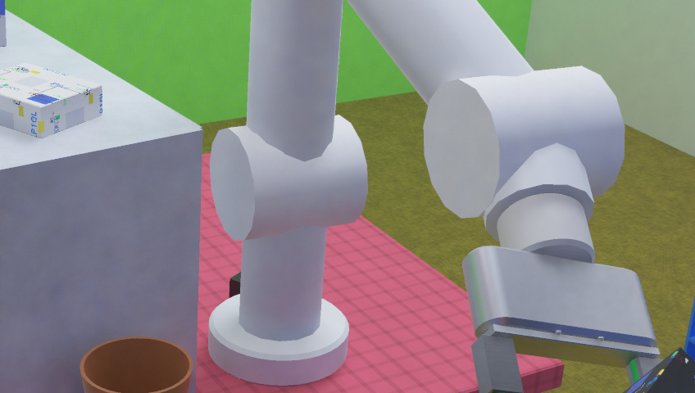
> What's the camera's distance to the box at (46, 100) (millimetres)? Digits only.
1019
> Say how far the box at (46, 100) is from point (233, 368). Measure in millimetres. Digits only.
322
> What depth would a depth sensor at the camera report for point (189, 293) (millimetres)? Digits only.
1116
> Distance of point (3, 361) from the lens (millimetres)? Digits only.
1019
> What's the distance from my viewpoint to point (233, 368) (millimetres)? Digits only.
1187
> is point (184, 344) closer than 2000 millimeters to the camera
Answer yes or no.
yes
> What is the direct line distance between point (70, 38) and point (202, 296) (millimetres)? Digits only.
2526
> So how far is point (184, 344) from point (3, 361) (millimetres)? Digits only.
175
